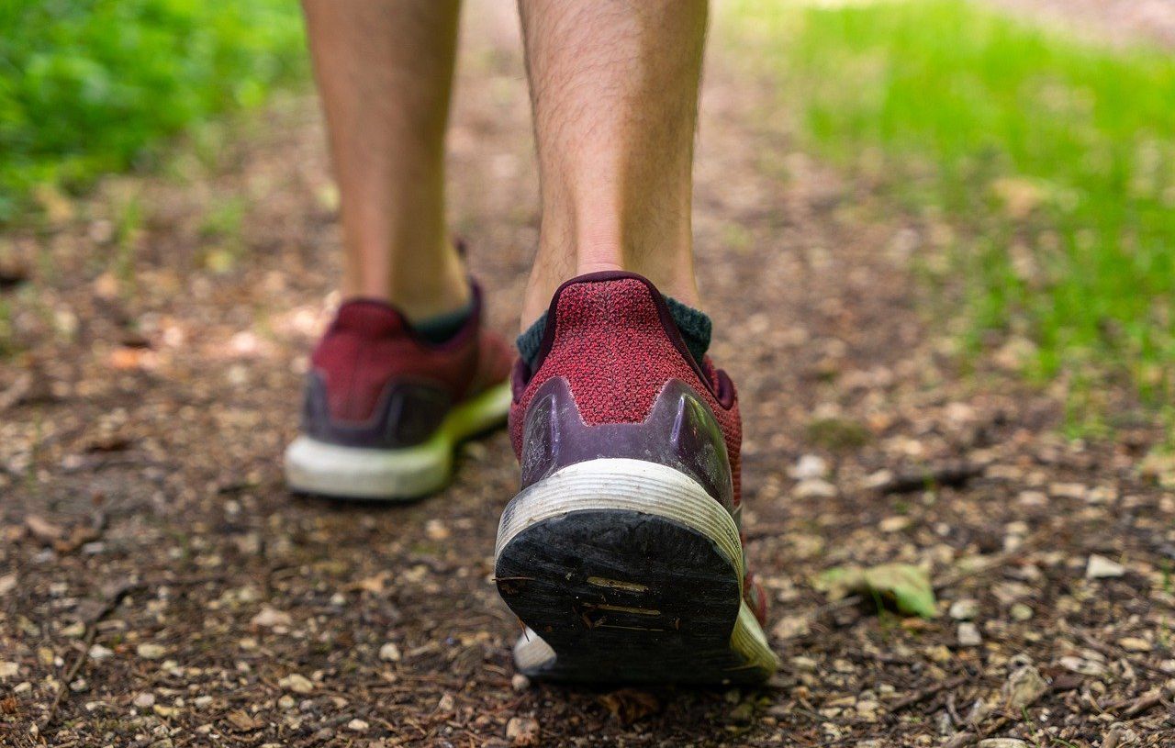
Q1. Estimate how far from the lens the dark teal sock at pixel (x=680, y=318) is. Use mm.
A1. The dark teal sock at pixel (x=680, y=318) sits about 592 mm away.

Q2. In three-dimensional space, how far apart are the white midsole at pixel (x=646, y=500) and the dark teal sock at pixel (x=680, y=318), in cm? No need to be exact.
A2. About 10 cm.

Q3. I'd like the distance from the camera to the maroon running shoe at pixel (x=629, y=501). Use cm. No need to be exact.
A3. 52 cm or so.

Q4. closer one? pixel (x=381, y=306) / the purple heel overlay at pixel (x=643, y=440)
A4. The purple heel overlay at pixel (x=643, y=440), it seems.

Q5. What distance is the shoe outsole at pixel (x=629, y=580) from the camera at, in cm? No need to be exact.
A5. 52 cm from the camera.

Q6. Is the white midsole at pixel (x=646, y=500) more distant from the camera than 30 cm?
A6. yep

